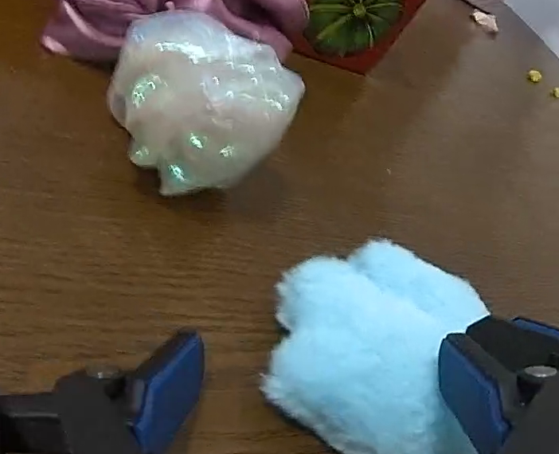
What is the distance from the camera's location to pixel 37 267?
16.6 cm

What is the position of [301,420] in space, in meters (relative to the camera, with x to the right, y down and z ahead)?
(0.006, 0.056, 0.166)

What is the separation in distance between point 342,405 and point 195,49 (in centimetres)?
11.9

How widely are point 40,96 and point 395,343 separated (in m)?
0.16

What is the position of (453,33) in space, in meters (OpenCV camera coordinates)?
(0.173, -0.194, 0.557)

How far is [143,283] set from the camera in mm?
182

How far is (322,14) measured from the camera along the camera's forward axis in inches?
12.69

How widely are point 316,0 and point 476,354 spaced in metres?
0.24

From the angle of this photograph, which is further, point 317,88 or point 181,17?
point 317,88

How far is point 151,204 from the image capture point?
0.21 metres

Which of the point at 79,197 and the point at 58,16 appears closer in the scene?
the point at 79,197

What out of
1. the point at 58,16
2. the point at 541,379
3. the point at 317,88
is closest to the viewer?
the point at 541,379

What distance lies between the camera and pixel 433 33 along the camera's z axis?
51.8 centimetres

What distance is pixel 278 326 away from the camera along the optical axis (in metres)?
0.20

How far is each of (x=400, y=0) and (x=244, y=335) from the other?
0.758ft

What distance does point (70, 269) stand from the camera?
0.17 meters

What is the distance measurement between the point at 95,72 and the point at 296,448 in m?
0.17

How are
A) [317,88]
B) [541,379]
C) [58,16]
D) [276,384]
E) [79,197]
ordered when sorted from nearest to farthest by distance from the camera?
[541,379]
[276,384]
[79,197]
[58,16]
[317,88]

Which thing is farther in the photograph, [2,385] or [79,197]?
[79,197]

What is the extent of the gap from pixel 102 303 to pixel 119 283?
0.034 ft

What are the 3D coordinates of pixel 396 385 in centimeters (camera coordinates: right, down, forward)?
(3.1, 4.3, 15.6)

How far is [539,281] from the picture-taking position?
30.6 centimetres

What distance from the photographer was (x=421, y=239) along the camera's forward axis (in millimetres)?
275
